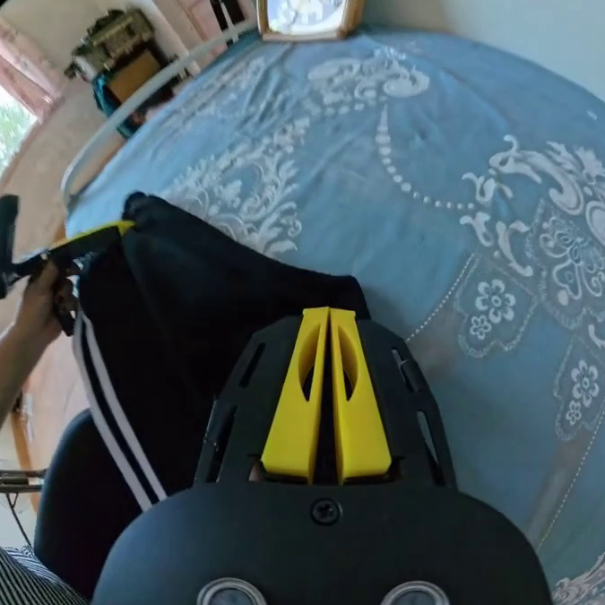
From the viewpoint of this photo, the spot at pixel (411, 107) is 288 millimeters away.
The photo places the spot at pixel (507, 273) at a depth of 183 millimeters.
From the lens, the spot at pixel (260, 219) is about 301 millimeters away.
